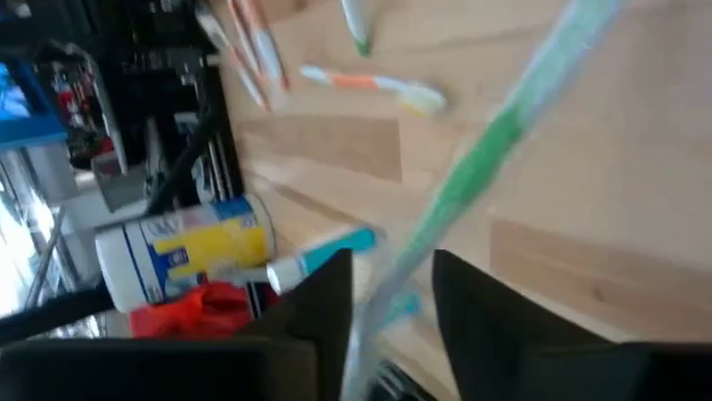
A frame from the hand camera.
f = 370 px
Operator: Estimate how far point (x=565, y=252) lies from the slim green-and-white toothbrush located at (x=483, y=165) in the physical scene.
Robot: 6.0 cm
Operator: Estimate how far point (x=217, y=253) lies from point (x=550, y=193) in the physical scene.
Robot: 43.1 cm
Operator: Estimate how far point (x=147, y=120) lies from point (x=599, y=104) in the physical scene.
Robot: 101.1 cm
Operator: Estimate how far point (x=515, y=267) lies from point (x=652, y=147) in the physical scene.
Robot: 9.2 cm
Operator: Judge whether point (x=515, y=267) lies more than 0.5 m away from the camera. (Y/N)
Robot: N
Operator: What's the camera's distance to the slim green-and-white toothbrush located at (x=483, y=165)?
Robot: 20.5 cm
